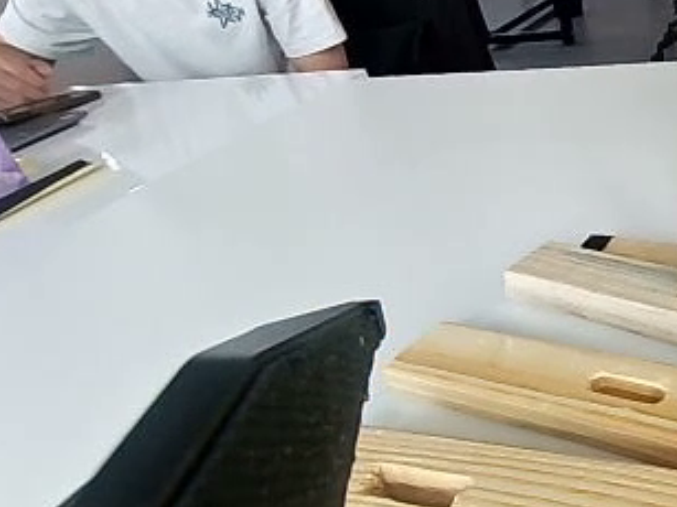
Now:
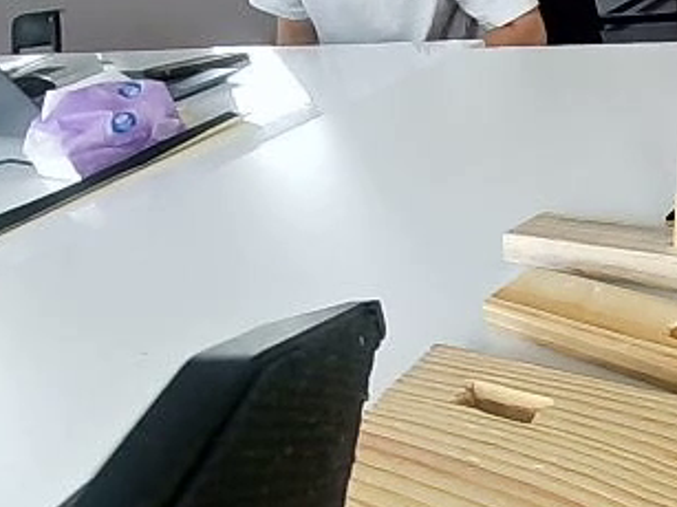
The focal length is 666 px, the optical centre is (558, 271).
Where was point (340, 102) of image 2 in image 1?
[208, 143]
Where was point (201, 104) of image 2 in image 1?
[46, 153]
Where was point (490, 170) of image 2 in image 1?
[383, 212]
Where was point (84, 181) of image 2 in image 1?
out of view
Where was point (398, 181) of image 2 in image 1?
[281, 230]
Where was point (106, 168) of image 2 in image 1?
out of view
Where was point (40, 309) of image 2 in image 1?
out of view
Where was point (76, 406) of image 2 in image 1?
out of view
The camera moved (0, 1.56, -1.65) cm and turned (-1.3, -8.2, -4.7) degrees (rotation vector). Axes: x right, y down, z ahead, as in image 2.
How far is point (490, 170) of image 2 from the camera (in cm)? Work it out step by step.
Same point in image 1: (383, 212)
Lens distortion: small
With the camera's turn undone = (383, 212) rotated by (1.3, 8.2, 4.7) degrees = (487, 188)
Shift in y = 188 - 170 = 18 px
Pixels from centre = 188 - 271 = -83 px
Depth = (focal length × move down - pixels from centre × move ahead) / shift = (666 × 1.56 - (-83) × (-1.65)) / 18 = (1038.96 - 136.95) / 18 = 902.01 / 18 = 50.1 cm
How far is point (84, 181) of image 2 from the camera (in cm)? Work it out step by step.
Same point in image 1: out of view, so can't triangulate
Estimated depth ≈ 62.6 cm
